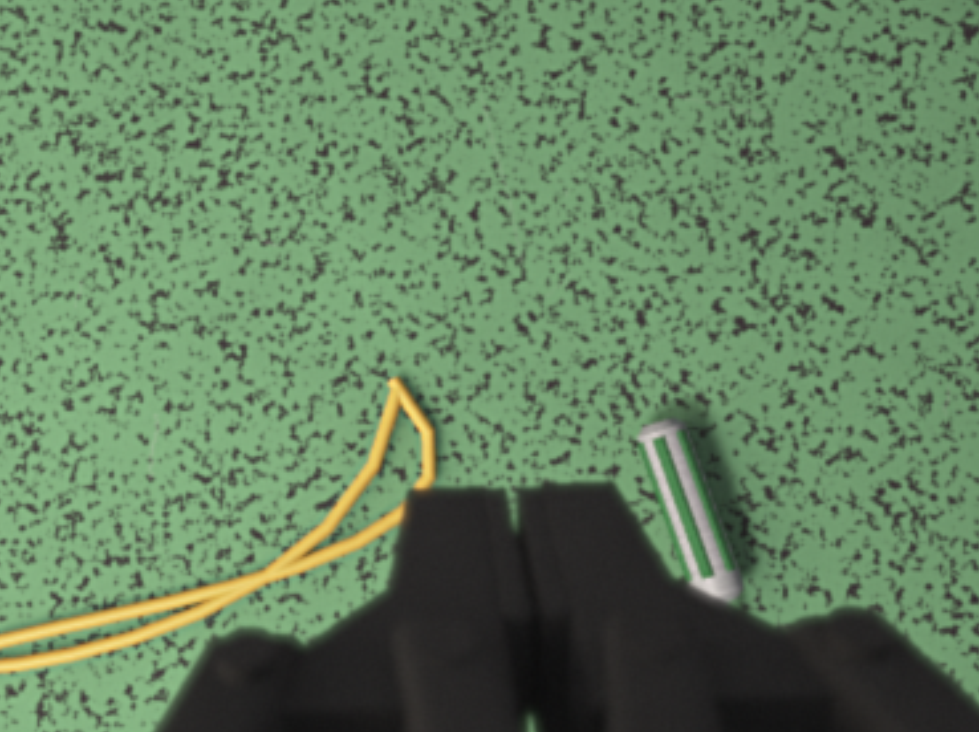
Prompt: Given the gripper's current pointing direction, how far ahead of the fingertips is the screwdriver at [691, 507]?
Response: 21.9 centimeters

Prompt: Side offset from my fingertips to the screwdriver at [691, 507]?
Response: right by 9.7 centimeters

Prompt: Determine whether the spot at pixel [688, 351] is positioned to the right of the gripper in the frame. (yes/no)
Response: yes

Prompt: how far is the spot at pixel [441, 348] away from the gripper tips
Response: 29.6 centimeters

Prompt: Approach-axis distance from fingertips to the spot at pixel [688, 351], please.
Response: 26.5 centimeters

